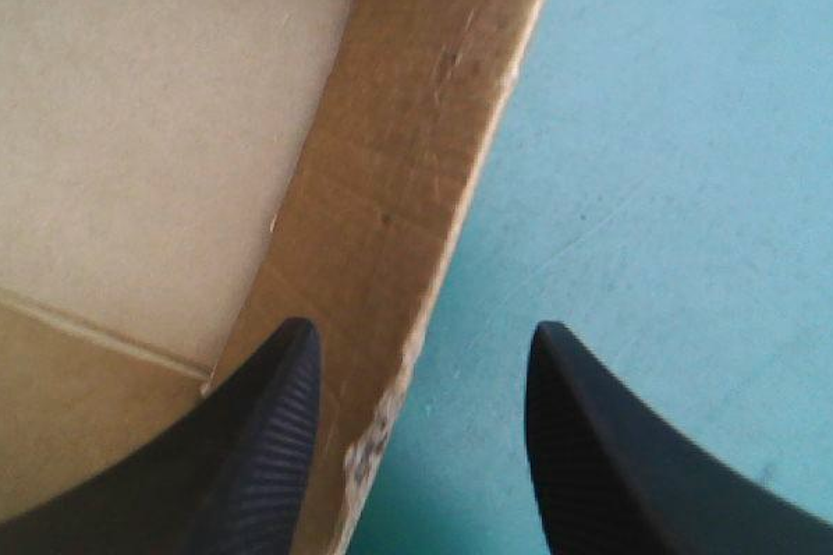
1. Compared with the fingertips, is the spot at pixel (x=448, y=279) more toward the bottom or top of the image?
top
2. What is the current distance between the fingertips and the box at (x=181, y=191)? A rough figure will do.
16 centimetres
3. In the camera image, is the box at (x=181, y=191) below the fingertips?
no
